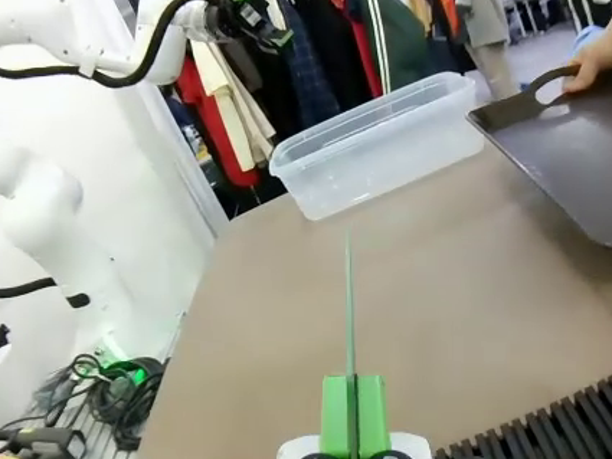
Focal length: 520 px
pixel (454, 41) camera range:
3.40 meters.
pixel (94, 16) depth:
1.86 meters.
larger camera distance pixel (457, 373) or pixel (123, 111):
Pixel (123, 111).
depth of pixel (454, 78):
0.80 meters.
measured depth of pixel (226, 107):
1.97 meters.
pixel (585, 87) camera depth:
0.59 meters.
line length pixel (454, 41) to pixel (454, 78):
2.93 meters.
